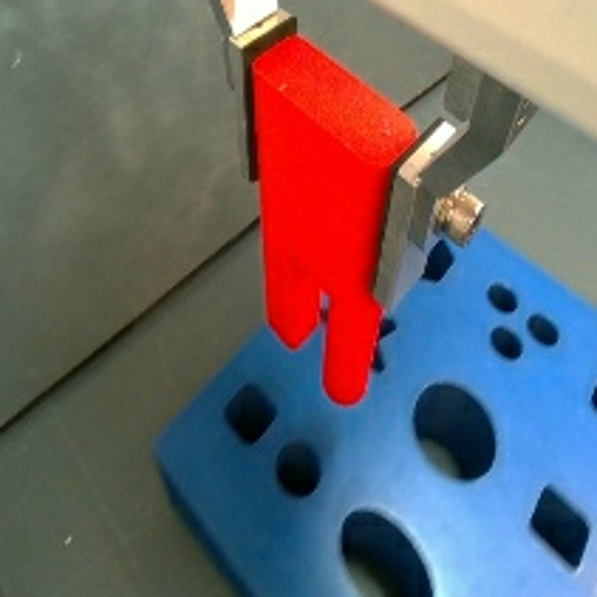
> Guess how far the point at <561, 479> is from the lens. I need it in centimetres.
22 cm
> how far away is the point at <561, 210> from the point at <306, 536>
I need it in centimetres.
34 cm
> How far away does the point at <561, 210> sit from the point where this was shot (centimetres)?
40 cm
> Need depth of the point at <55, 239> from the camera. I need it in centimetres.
28 cm
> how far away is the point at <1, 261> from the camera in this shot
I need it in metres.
0.26 m
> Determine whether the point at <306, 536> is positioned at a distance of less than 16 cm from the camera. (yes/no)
no
